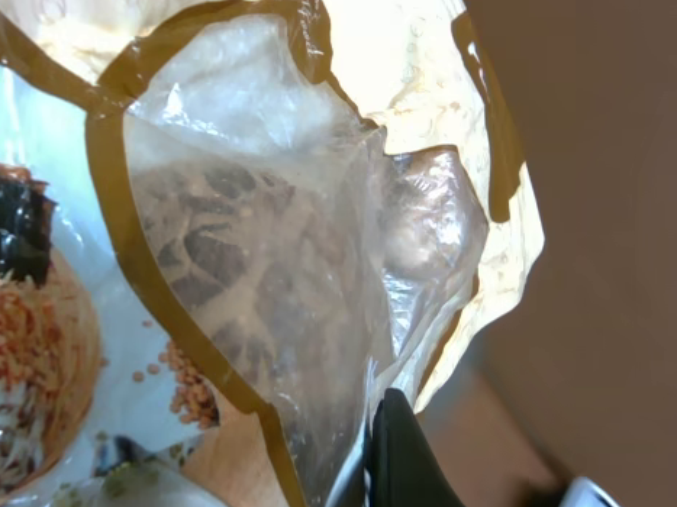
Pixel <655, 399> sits 22.7 inches from the camera.
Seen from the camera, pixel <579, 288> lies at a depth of 23.3 inches.
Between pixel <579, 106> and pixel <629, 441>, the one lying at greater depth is pixel <629, 441>.
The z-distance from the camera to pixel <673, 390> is 22.2 inches.
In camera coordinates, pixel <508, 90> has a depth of 22.5 inches.
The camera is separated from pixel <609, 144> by 20.6 inches.
